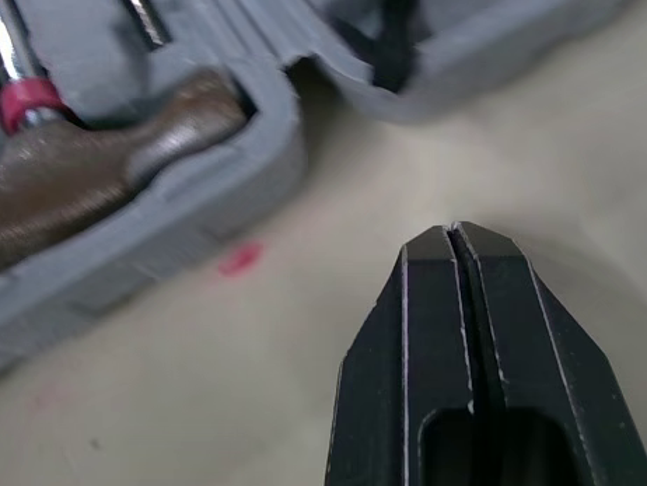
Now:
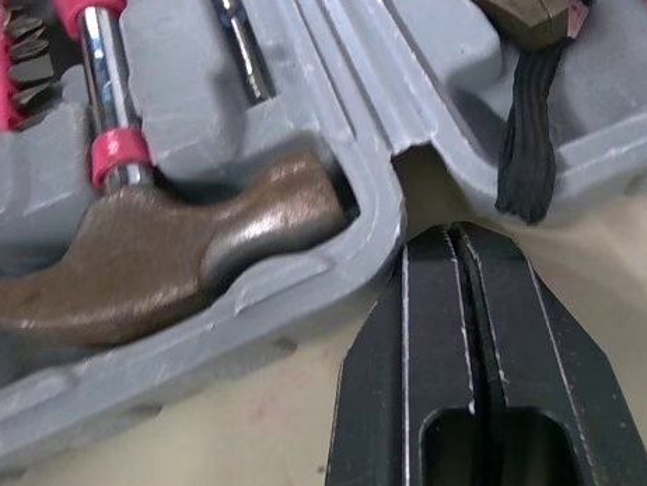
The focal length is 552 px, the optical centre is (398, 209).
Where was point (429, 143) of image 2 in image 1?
[313, 54]
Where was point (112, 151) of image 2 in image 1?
[22, 97]
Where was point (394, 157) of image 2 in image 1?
[283, 66]
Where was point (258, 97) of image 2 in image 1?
[156, 43]
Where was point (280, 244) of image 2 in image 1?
[193, 145]
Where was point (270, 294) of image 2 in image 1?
[189, 182]
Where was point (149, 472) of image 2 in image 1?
[90, 374]
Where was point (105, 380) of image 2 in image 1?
[41, 276]
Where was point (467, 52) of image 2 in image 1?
out of view
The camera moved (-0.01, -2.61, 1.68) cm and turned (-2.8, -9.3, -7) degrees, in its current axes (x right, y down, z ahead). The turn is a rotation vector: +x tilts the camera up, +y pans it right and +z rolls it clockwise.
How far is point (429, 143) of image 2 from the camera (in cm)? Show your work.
Match in image 1: (313, 54)
Lens distortion: small
Corrected for the turn = (313, 54) rotated by (2.8, 9.3, 7) degrees = (424, 22)
Shift in y = 22 - 143 = -121 px
Pixels from centre = 22 - 209 = -187 px
Depth = (focal length * move down - pixels from centre * move ahead) / shift = (552 * (-2.61) - (-187) * 1.68) / (-121) = (-1440.72 - (-314.16)) / (-121) = -1126.56 / (-121) = 9.3 cm
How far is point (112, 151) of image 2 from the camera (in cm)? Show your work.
Match in image 1: (22, 97)
Lens distortion: small
Corrected for the turn = (22, 97) rotated by (2.8, 9.3, 7) degrees = (153, 43)
Shift in y = 43 - 151 = -108 px
Pixels from centre = 43 - 209 = -166 px
Depth = (focal length * move down - pixels from centre * move ahead) / shift = (552 * (-2.61) - (-166) * 1.68) / (-108) = (-1440.72 - (-278.88)) / (-108) = -1161.84 / (-108) = 10.8 cm
